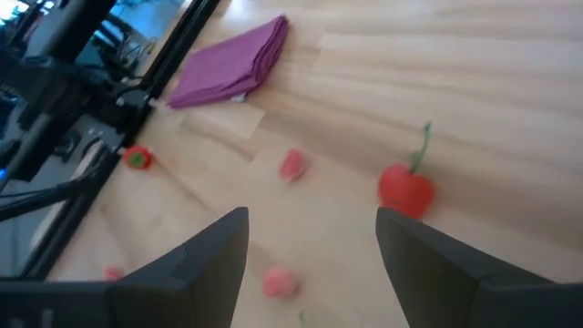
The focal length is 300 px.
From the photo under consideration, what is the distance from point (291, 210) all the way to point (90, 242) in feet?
1.348

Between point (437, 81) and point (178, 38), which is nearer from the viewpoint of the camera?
point (437, 81)

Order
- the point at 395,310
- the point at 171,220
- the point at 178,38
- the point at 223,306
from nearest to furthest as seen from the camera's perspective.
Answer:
the point at 223,306 → the point at 395,310 → the point at 171,220 → the point at 178,38

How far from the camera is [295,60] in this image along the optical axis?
372 mm

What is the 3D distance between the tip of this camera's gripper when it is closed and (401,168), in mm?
125

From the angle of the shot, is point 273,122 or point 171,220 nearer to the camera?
point 273,122

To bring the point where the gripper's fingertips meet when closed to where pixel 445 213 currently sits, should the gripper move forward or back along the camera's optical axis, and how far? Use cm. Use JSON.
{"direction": "forward", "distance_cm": 9.8}

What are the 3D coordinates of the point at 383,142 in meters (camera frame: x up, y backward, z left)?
(0.019, -0.256, -0.082)

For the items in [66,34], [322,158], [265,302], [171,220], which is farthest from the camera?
[66,34]

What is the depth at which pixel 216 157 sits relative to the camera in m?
0.386

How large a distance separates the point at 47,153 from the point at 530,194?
1.045 meters

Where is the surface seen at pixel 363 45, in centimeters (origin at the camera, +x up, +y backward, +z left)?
(12.8, -31.6, -7.9)

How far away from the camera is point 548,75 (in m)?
0.204

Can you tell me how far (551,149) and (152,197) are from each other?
0.453 m

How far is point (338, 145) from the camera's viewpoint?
0.283 m

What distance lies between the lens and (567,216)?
0.558 ft

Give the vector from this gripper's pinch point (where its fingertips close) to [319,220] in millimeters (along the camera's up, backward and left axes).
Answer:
(-31, -153, -16)

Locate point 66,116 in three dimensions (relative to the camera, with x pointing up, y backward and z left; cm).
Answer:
(8.2, -49.3, 37.6)

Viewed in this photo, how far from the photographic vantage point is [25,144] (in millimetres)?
792

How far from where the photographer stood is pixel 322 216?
0.860 feet

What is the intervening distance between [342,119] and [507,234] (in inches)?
6.44

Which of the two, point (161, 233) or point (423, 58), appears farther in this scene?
point (161, 233)

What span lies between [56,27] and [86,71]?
14.07 inches

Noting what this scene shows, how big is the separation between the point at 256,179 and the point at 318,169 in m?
0.078

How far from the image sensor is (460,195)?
0.206 m

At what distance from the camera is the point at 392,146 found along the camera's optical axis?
0.251 m

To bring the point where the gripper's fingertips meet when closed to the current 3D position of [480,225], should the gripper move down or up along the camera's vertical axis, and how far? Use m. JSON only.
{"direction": "down", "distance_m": 0.022}
